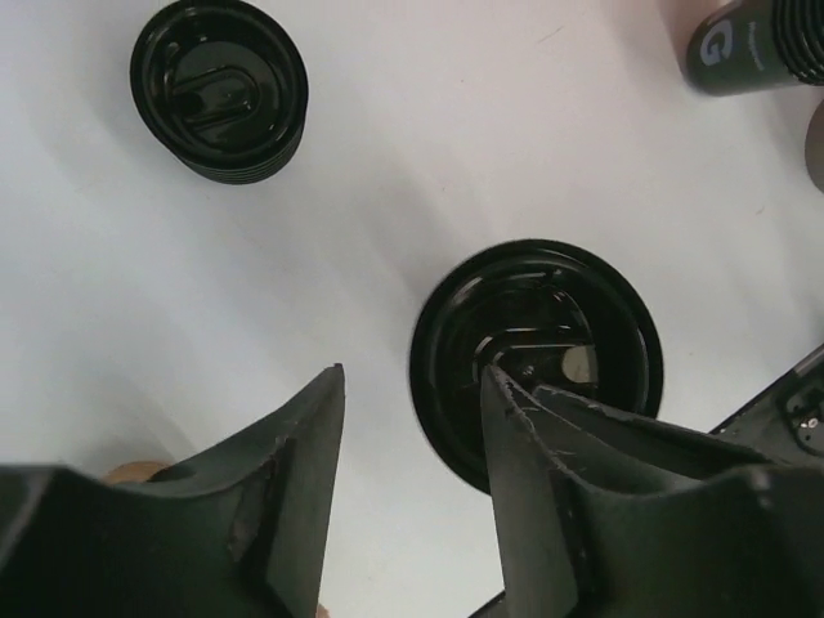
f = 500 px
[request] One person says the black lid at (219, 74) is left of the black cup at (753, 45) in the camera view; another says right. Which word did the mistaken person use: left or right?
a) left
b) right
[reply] b
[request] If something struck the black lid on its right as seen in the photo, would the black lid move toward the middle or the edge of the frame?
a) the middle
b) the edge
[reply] b
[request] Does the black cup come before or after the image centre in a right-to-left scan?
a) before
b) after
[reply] a
